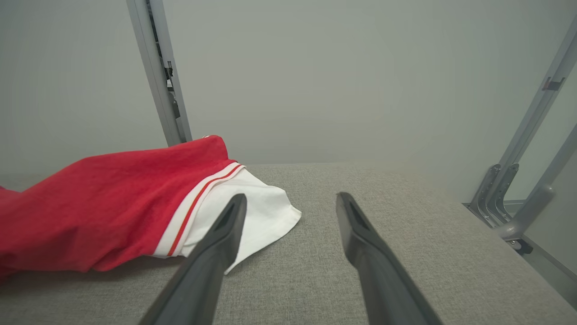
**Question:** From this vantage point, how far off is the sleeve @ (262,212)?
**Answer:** 24.2 cm

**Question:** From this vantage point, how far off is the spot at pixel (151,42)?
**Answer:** 50.8 cm

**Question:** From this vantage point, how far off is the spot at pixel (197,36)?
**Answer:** 50.8 cm

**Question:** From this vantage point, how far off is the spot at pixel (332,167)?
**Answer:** 39.4 cm

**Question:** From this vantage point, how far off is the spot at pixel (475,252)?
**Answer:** 22.6 cm

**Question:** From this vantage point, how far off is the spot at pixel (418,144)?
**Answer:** 66.6 cm

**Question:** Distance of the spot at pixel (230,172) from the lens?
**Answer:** 27.4 cm

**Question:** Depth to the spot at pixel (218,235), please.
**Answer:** 7.8 cm

